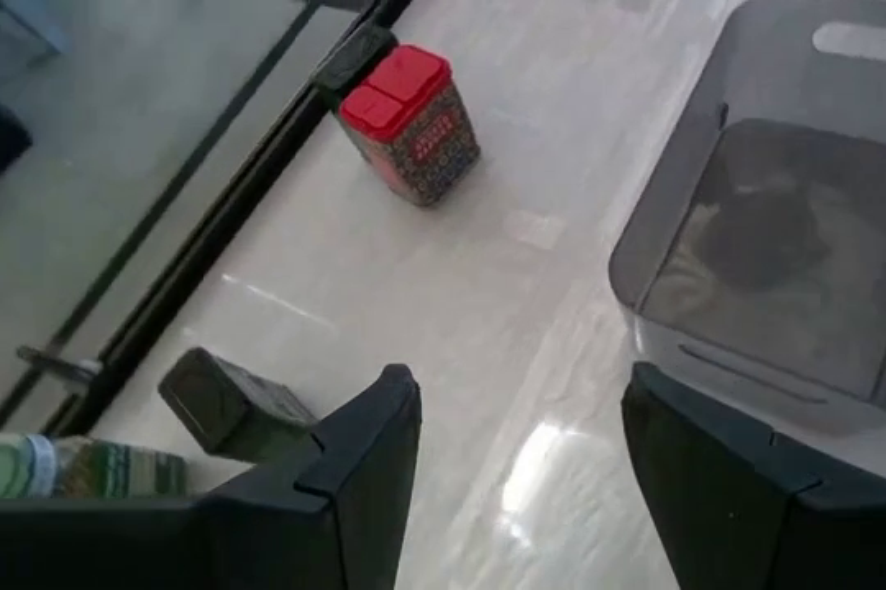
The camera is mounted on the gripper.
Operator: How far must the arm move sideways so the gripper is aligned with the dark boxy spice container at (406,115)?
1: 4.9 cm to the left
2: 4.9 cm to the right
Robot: 1
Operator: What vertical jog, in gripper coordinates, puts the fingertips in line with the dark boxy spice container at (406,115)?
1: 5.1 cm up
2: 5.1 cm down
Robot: 1
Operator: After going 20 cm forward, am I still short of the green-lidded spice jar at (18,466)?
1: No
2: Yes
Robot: 1
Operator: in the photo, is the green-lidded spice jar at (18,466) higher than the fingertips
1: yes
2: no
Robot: 2
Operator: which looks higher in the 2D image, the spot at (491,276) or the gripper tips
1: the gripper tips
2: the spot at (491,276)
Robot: 2
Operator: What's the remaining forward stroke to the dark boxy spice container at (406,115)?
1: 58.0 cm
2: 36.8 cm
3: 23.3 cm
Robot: 3
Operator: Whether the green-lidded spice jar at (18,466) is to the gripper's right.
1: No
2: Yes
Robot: 1
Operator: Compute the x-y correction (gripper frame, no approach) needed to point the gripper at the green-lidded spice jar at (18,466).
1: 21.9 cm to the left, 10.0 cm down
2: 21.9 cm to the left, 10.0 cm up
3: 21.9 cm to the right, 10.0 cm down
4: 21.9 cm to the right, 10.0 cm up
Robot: 1
